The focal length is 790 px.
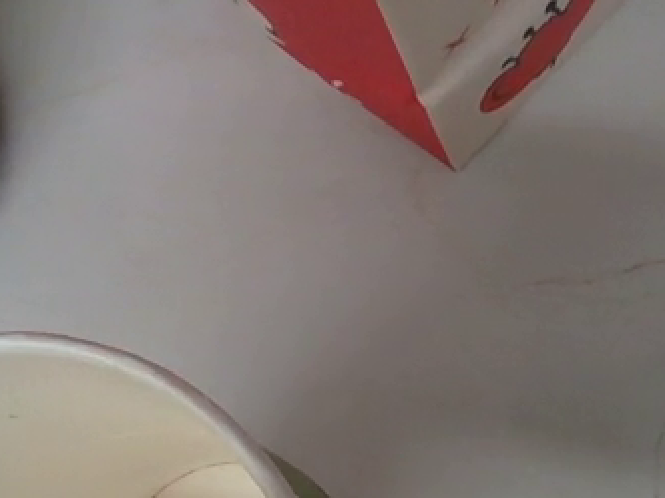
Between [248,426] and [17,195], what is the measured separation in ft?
0.36

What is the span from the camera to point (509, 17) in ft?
0.55

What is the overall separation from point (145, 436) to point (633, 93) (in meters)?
0.15

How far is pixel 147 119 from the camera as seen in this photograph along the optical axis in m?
0.25

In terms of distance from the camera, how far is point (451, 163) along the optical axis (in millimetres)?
213

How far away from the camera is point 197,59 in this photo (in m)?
0.25

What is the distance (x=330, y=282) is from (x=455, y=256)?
3.5cm

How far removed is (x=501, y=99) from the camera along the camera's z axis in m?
0.20

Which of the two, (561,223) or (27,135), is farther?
(27,135)

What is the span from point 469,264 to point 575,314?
1.20 inches

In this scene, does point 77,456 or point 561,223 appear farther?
point 561,223

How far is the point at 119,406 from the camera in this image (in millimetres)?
119

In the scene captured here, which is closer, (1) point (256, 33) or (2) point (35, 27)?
(1) point (256, 33)

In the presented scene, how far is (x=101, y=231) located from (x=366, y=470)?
11.1cm

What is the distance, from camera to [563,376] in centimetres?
20.0

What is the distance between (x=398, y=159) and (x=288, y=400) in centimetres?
7.4

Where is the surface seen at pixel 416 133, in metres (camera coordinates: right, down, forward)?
(0.021, -0.029, 0.203)

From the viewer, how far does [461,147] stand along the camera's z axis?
0.21 meters

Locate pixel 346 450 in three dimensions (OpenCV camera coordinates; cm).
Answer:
(0.4, 5.5, 21.2)

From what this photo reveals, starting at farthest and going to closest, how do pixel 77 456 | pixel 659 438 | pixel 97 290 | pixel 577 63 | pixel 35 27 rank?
pixel 35 27
pixel 97 290
pixel 577 63
pixel 659 438
pixel 77 456

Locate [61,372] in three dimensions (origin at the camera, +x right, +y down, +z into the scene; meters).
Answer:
(-0.036, 0.016, 0.103)

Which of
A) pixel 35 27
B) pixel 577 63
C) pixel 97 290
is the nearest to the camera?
pixel 577 63

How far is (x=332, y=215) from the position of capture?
226 millimetres
